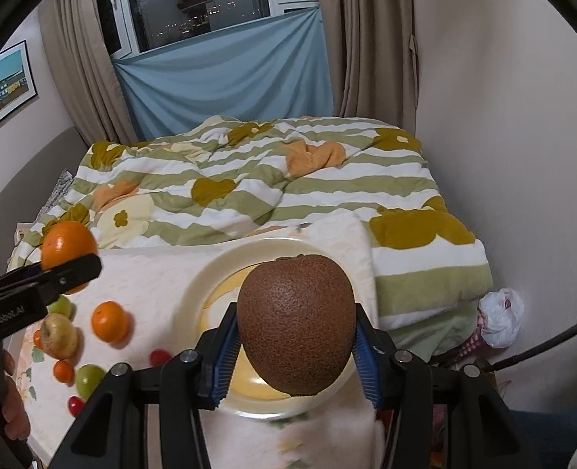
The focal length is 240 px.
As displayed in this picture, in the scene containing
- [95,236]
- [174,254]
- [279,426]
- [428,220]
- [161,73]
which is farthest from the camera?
[161,73]

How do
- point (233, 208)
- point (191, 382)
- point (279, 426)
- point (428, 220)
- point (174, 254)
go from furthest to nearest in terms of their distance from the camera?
point (233, 208)
point (428, 220)
point (174, 254)
point (279, 426)
point (191, 382)

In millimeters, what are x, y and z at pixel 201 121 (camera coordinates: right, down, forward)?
(-562, -736, 1387)

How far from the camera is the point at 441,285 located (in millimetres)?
367

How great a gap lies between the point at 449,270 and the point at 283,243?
1.014 feet

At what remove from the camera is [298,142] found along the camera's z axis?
857 mm

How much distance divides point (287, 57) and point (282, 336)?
1.450 metres

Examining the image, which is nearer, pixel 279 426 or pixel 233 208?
pixel 279 426

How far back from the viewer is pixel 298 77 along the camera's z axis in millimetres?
1191

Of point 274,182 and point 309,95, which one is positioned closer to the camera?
point 274,182

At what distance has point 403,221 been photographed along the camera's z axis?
45.8 centimetres

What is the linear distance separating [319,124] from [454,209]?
702 mm

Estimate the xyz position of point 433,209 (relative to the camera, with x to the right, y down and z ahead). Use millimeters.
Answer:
(319, -59, 468)

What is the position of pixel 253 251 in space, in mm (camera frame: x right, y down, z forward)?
(-42, 20, 292)

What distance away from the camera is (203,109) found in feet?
4.367

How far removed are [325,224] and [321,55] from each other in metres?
1.249

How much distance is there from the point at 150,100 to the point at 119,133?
0.977ft

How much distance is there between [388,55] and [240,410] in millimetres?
1388

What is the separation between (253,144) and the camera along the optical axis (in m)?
0.963

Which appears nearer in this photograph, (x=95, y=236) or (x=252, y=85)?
(x=95, y=236)

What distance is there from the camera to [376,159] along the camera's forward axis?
763 millimetres

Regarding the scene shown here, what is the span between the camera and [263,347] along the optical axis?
0.085 m

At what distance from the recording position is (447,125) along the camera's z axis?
737 millimetres
